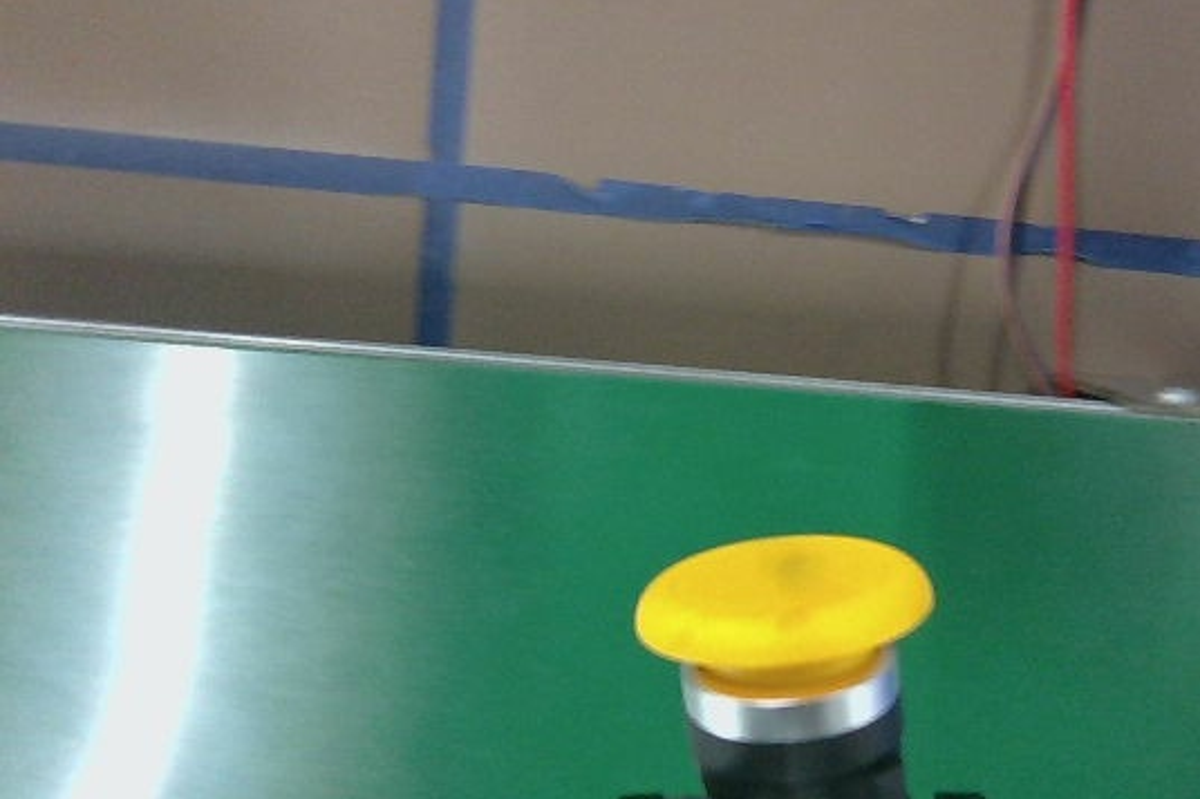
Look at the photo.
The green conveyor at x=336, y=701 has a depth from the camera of 24 centimeters.
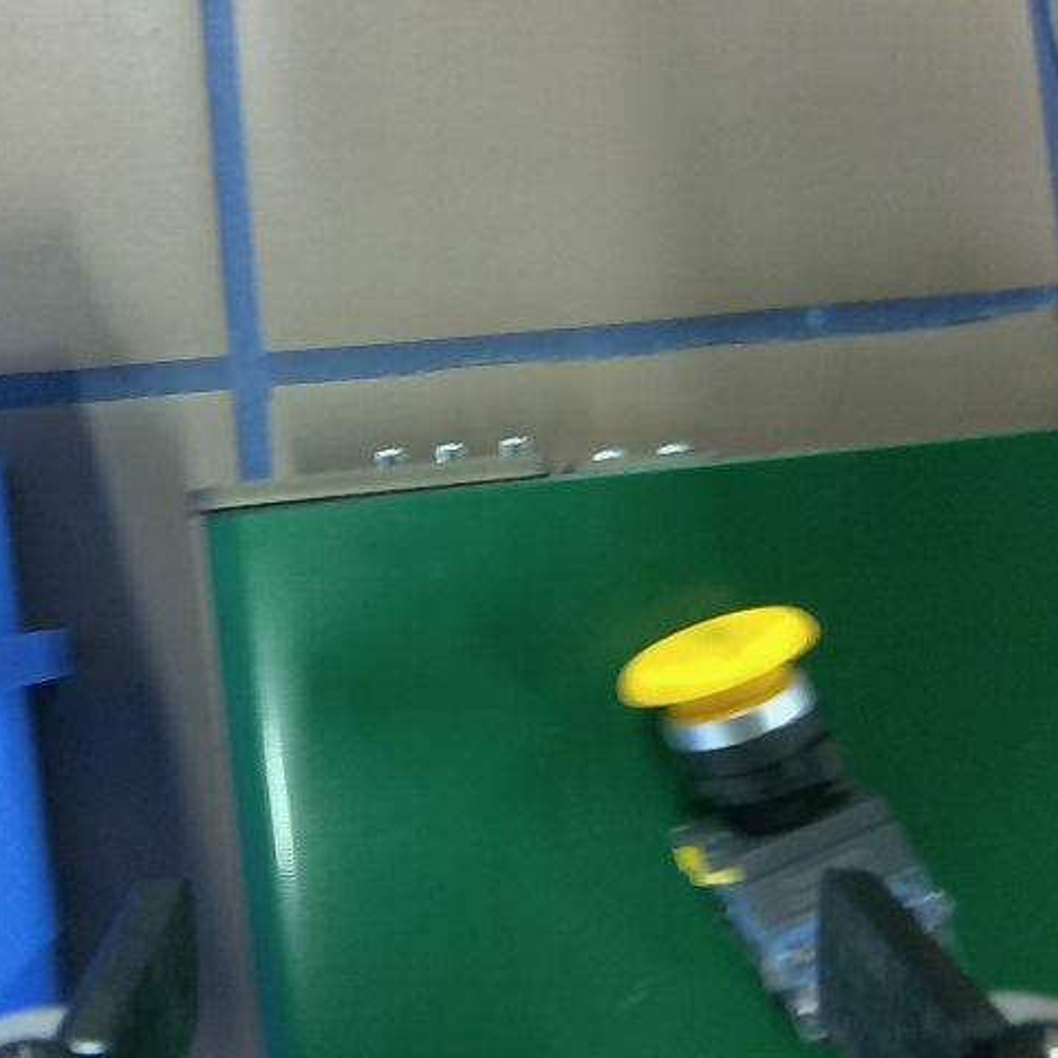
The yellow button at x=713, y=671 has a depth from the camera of 22 centimeters.
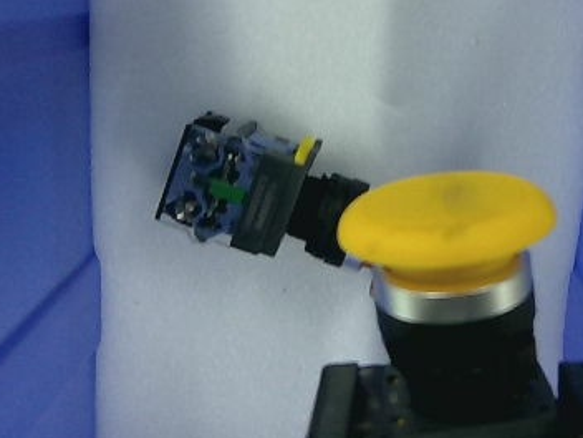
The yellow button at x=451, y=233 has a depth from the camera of 15 centimeters.
